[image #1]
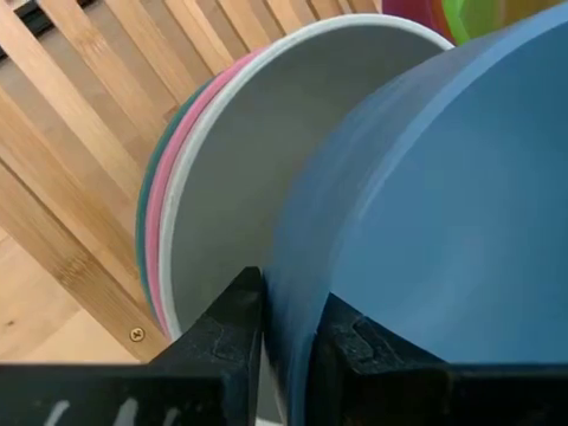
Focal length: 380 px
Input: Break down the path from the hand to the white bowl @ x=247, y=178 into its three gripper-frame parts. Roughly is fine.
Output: 0.01 m left, 0.01 m up and 0.07 m forward, gripper frame.
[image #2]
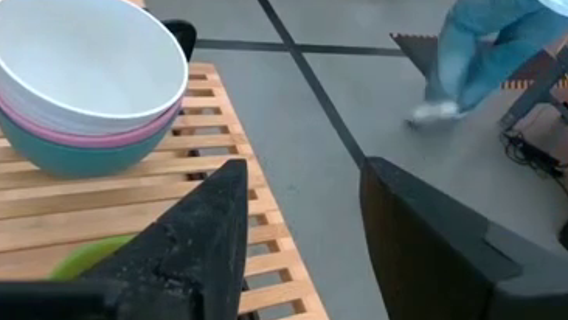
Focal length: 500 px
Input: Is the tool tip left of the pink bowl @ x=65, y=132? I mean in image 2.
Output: no
